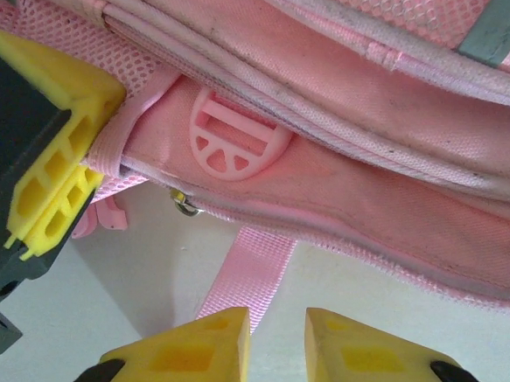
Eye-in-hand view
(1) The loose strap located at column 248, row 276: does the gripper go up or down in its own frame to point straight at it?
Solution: Down
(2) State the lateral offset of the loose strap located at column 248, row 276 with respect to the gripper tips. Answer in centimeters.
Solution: Left: 1.2 cm
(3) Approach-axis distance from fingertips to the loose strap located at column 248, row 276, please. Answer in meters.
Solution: 0.047 m
